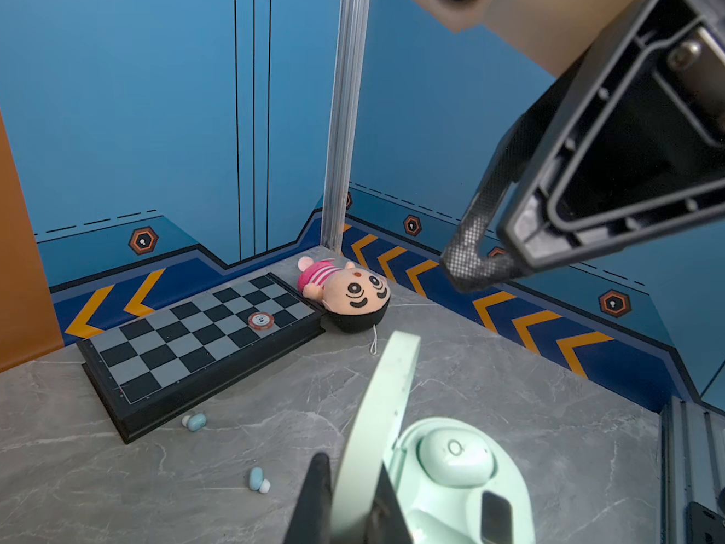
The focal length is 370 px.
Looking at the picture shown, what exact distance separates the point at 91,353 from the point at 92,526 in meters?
0.203

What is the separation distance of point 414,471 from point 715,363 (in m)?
0.712

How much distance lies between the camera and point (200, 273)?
699mm

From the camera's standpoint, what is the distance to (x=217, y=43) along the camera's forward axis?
1.868 ft

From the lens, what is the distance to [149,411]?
0.424 meters

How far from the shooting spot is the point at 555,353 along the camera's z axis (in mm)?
720

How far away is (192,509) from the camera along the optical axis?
1.201 feet

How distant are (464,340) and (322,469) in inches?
24.47

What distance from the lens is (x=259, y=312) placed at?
58.6 centimetres

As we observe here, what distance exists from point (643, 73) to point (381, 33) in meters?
0.748

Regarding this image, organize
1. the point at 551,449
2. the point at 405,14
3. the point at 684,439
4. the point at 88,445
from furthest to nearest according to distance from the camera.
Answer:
the point at 405,14, the point at 684,439, the point at 551,449, the point at 88,445

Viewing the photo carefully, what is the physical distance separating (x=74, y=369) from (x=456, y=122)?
0.725 meters

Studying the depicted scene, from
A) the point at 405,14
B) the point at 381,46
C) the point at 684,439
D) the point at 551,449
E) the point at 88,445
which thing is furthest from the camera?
the point at 381,46

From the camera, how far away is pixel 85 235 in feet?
1.692

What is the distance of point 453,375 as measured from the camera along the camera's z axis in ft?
1.934

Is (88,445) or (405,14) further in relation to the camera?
(405,14)

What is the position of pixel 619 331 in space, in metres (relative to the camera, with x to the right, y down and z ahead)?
(0.435, 0.093, 0.646)

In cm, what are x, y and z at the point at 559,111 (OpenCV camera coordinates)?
(6.0, -4.6, 11.4)

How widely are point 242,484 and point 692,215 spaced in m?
0.429

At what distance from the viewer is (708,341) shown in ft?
1.904

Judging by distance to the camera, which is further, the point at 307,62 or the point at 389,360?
the point at 307,62

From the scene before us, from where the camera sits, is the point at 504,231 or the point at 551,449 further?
the point at 551,449

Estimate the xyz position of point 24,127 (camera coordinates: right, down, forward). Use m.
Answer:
(-0.407, -0.163, 0.421)
